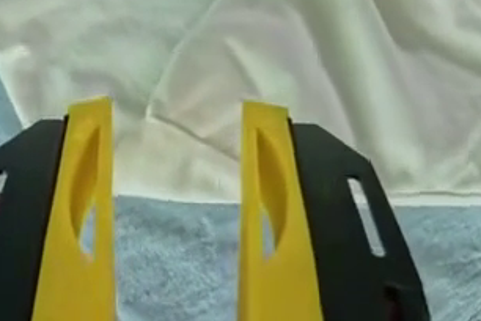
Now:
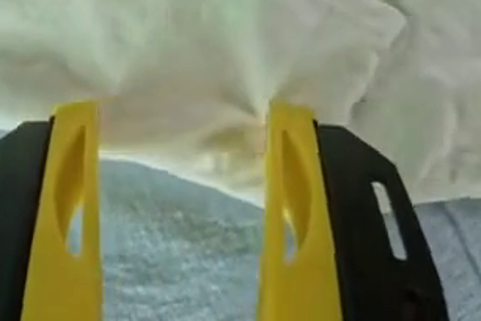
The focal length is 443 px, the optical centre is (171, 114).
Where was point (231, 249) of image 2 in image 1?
[473, 276]
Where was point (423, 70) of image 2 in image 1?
out of view
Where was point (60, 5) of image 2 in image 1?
[334, 108]
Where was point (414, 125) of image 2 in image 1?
out of view
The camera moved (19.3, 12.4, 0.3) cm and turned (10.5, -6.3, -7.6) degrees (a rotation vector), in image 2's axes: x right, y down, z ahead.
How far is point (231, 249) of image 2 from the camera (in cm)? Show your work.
Same point in image 1: (473, 276)
Lens distortion: too large to triangulate
Depth by eye ≈ 20.7 cm
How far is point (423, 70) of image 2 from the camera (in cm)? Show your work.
Same point in image 1: out of view, so can't triangulate
Depth by eye ≈ 23.6 cm
